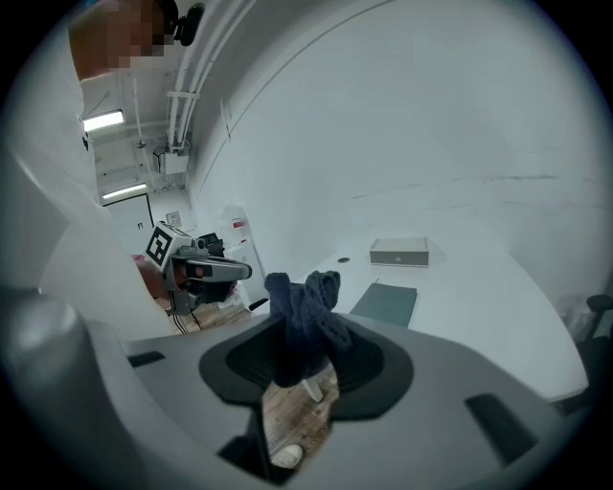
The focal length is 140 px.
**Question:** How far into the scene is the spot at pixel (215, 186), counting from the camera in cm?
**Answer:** 185.1 cm

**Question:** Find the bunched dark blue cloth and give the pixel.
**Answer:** (305, 321)

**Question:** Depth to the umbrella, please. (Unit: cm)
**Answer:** umbrella not found

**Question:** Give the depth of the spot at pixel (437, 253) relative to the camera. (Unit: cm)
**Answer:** 51.3 cm

